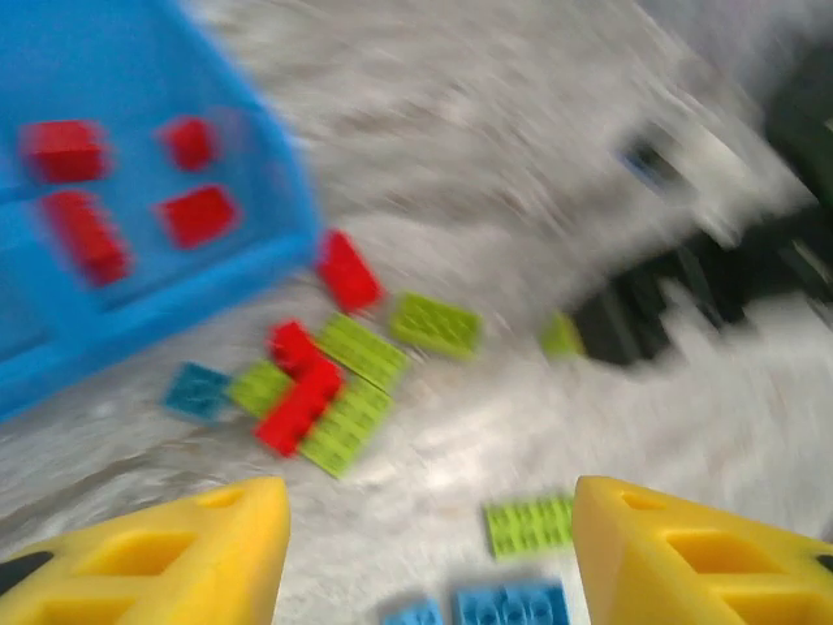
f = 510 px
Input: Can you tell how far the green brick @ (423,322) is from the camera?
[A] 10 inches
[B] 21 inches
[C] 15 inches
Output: [C] 15 inches
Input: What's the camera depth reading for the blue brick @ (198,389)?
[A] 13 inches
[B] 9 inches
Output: [A] 13 inches
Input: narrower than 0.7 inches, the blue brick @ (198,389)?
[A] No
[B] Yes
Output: [A] No
